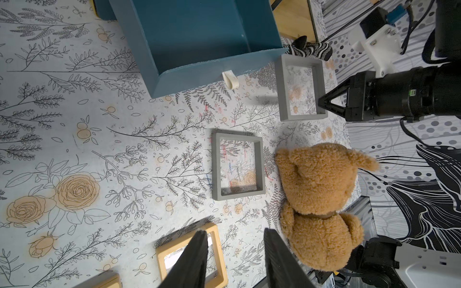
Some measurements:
1. I need to line up with the grey box at (218,136). How far sideways, in inches?
1.1 in to the left.
2. Can you confirm the brown teddy bear at (317,169) lies to the right of the end effector?
Yes.
3. how far do the fingers have to go forward to get to the grey box at (218,136)
I need it in inches.
8.3 in.
4. From the fingertips, how far forward (along the gripper axis) is the brown teddy bear at (317,169), in inches?
7.7 in.
